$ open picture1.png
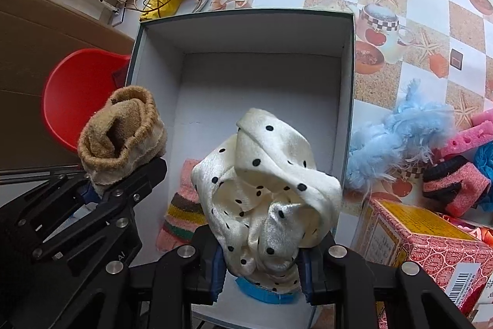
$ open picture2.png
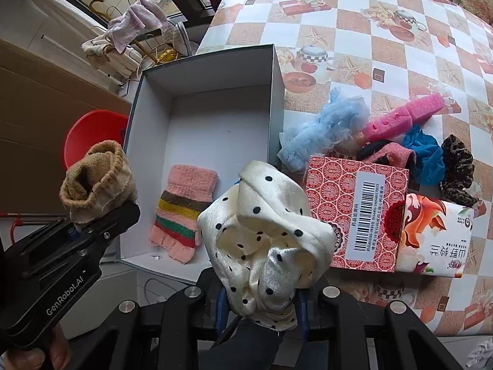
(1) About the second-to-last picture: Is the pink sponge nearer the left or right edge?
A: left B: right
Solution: B: right
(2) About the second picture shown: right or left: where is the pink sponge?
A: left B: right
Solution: B: right
